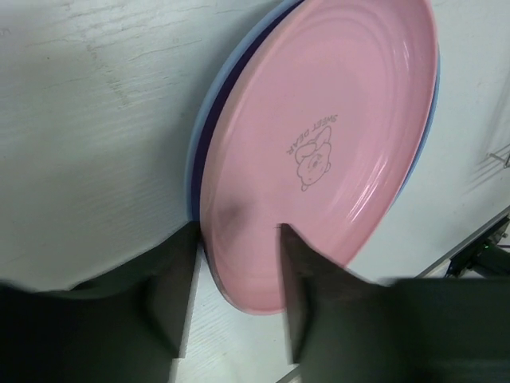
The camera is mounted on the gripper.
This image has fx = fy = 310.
**Question:** In the approach direction, what's the distance between the fingertips and the pink plate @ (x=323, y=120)?
[A] 36cm
[B] 7cm
[C] 16cm
**Answer:** B

**Question:** To grab the pink plate, do I steer left or right?
[A] right
[B] left
**Answer:** A

